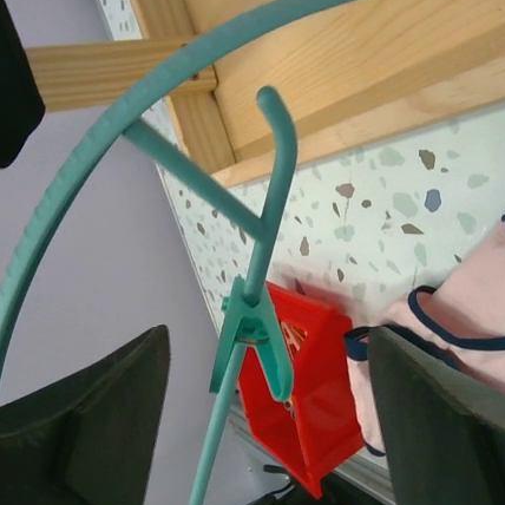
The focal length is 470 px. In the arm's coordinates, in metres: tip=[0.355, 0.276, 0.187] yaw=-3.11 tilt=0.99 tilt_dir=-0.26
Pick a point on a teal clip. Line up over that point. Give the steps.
Teal clip: at (251, 327)
Where the gripper would land: (269, 337)
Gap right in the image ≈ -0.008 m
Gap up in the image ≈ -0.001 m
Image right, in the arm's axes = (cos(yaw), sin(yaw)) = (cos(-3.11), sin(-3.11)) = (-1.000, -0.032)
Image up, in the arm's axes = (-sin(yaw), cos(yaw)) = (0.032, -1.000)
Move = gap right × image right + gap up × image up = -0.008 × (-1.000, -0.032) + (-0.001) × (0.032, -1.000) = (0.008, 0.001) m
Goal = tip + move = (0.355, 0.276) + (0.008, 0.001) = (0.363, 0.277) m
Distance to move = √(0.008² + 0.001²) = 0.008 m
Already lined up (within 0.02 m)? 0.008 < 0.02, so yes
